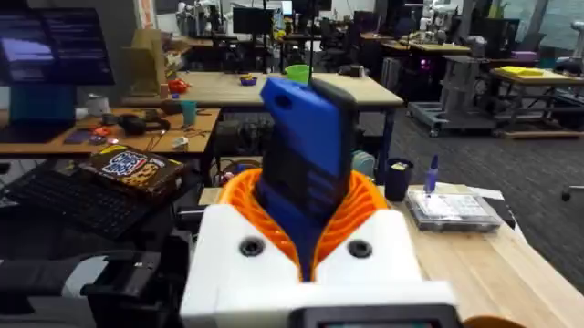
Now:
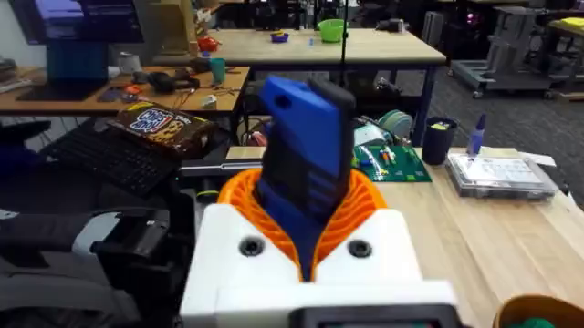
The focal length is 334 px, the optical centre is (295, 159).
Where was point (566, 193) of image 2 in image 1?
[511, 224]
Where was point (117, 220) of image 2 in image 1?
[105, 263]
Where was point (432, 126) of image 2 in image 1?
[392, 166]
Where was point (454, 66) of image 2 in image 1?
[412, 108]
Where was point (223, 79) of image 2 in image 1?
[193, 121]
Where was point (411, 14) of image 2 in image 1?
[370, 60]
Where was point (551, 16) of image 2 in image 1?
[492, 65]
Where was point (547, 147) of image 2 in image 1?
[498, 181]
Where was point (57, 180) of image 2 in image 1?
[13, 226]
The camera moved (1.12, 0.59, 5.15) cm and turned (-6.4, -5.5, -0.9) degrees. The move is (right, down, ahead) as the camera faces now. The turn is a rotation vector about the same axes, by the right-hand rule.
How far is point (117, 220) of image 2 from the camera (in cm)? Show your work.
Match in image 1: (105, 263)
Lens distortion: small
Corrected for the turn = (105, 263) rotated by (6.4, 5.5, 0.9) degrees = (148, 217)
Shift in x = 148 - 117 = 31 px
Pixels from centre = 148 - 295 = -147 px
Depth = (focal length × move right - pixels from centre × move ahead) / shift = (334 × 1.12 - (-147) × 5.15) / 31 = (374.08 - (-757.05)) / 31 = 1131.13 / 31 = 36.5 cm
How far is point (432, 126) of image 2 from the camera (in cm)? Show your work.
Match in image 1: (392, 166)
Lens distortion: small
Corrected for the turn = (392, 166) rotated by (6.4, 5.5, 0.9) degrees = (429, 130)
Shift in y = 130 - 126 = 4 px, too small to triangulate
Depth ≈ 80.5 cm
